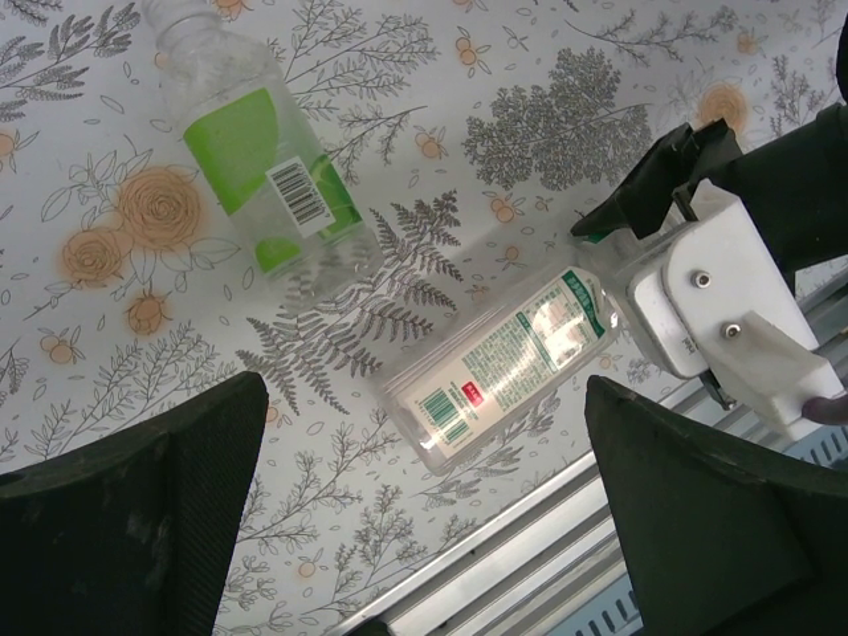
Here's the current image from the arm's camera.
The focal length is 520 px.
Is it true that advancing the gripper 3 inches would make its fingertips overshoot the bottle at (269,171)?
no
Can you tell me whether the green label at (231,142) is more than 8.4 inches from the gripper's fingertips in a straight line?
no
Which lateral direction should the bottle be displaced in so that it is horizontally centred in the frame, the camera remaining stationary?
right
